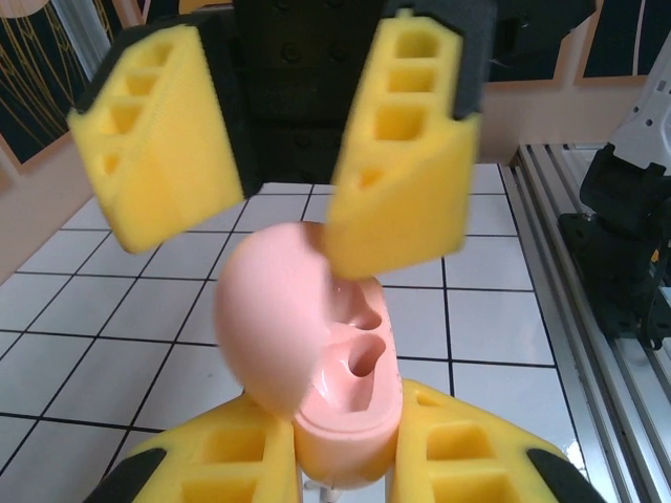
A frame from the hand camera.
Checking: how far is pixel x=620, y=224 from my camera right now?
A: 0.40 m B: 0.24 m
A: 0.40 m

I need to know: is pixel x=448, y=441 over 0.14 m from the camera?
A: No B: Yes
A: No

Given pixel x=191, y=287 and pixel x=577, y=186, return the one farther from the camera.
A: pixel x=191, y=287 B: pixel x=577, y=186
B: pixel x=577, y=186

